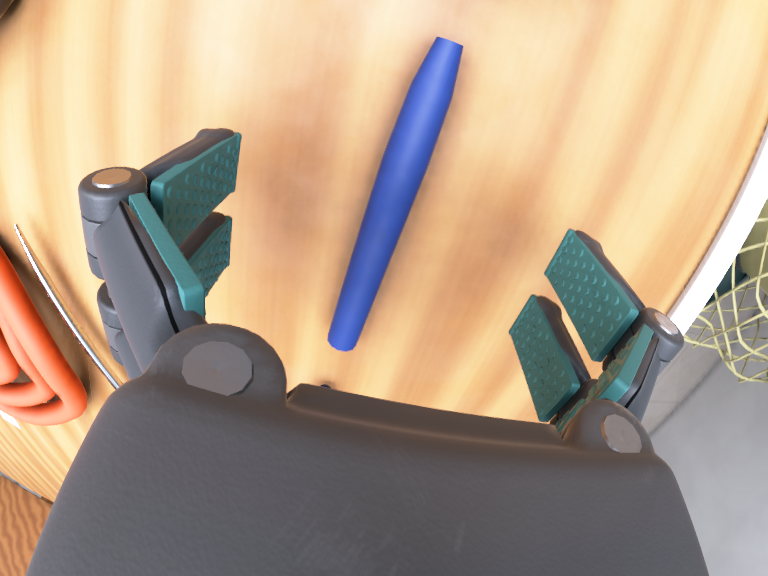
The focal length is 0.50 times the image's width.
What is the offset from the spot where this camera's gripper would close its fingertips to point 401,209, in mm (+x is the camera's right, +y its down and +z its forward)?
(3, -15, 18)

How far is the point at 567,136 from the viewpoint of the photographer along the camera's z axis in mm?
140

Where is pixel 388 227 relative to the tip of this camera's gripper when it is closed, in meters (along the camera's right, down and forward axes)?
(-0.002, -0.009, 0.022)

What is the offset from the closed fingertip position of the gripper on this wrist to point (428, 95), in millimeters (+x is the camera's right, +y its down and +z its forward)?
(12, -51, -9)

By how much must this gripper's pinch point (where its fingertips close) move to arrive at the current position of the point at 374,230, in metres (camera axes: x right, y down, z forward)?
(-0.007, -0.008, 0.023)

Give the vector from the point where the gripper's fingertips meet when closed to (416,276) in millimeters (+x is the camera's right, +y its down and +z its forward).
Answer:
(12, 10, 56)

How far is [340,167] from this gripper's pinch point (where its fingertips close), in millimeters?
48

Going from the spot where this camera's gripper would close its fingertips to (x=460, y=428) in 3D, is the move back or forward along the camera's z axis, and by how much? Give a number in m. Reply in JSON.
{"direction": "back", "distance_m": 0.082}

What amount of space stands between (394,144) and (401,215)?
2.9 centimetres

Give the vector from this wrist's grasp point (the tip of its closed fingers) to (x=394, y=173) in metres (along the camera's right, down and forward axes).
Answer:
(0.000, -0.027, 0.009)

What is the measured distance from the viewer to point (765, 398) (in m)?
1.04

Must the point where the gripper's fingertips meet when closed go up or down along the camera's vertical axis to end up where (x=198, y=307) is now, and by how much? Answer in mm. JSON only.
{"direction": "down", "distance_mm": 18}

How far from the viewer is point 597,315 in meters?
0.10

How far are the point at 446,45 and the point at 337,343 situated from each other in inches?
5.65

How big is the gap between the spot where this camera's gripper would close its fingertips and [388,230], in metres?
0.02

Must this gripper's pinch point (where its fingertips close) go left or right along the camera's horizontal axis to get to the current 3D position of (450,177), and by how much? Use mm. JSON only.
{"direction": "right", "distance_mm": 24}

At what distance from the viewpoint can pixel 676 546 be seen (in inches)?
1.17

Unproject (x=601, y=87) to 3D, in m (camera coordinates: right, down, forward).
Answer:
(0.091, -0.084, 0.126)

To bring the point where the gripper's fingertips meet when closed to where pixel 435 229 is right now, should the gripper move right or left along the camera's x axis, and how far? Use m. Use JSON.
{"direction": "right", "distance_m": 0.020}
